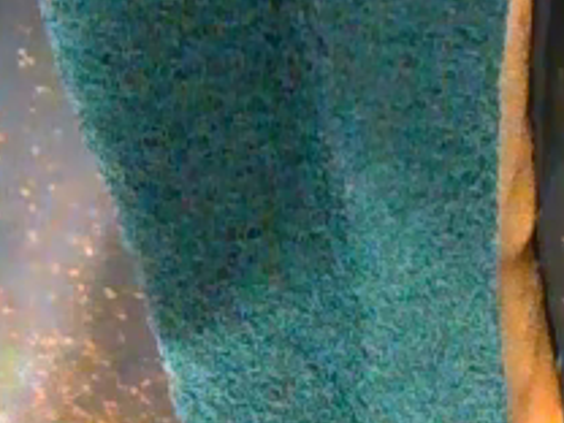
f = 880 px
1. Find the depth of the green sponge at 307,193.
Roughly 10.9 cm
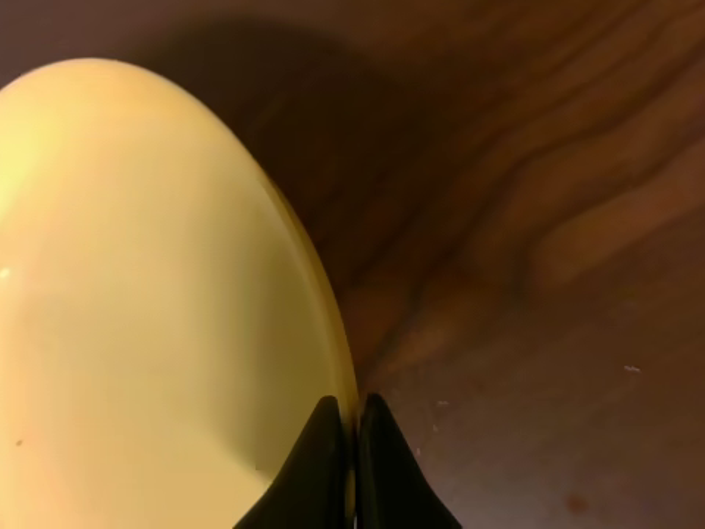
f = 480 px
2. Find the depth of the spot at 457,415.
Roughly 16.5 cm
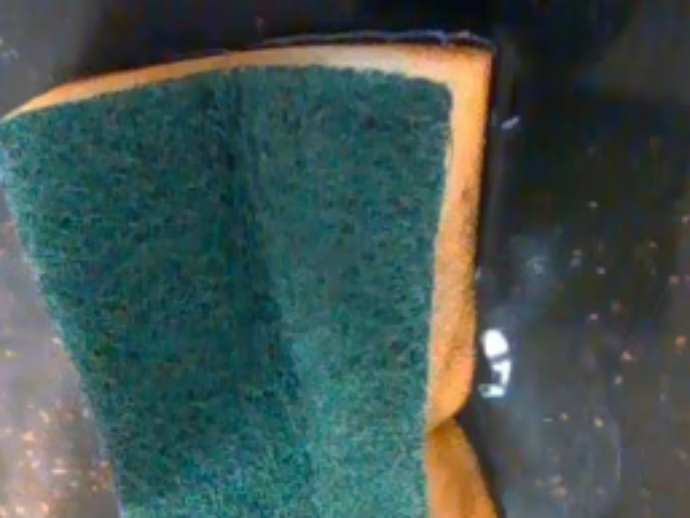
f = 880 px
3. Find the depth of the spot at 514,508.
Roughly 14.3 cm
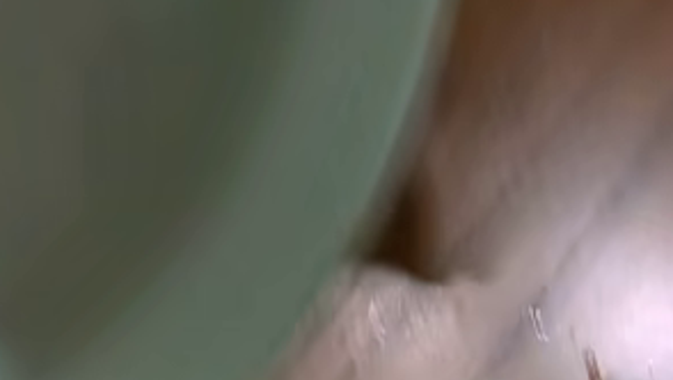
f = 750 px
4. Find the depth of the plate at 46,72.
Roughly 11.2 cm
